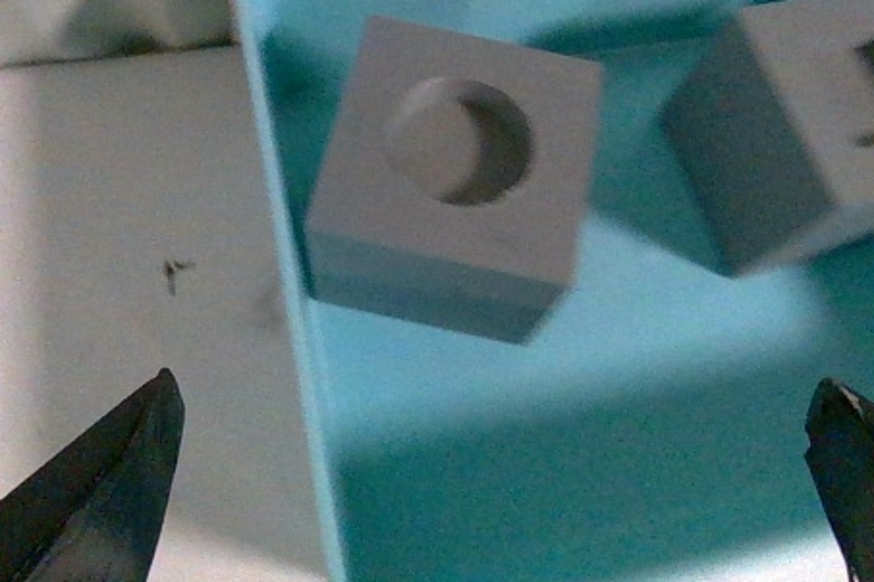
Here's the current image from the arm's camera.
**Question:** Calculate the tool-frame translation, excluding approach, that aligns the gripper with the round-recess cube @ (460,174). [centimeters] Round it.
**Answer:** The sideways and vertical offset from the gripper's axis to the round-recess cube @ (460,174) is 1 centimeter to the right and 5 centimeters down.

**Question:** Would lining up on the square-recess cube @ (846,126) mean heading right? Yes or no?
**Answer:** Yes.

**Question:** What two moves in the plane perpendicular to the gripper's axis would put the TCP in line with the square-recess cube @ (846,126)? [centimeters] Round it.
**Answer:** The in-plane displacement from the gripper axis to the square-recess cube @ (846,126) amounts to 15 centimeters to the right and 4 centimeters down.

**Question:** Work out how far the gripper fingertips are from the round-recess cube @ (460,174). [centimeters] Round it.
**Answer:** Straight-line range from the fingertips to the round-recess cube @ (460,174): 17 centimeters.

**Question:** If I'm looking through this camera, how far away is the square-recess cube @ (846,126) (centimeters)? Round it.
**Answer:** Measured from the camera, the square-recess cube @ (846,126) is 28 centimeters away.

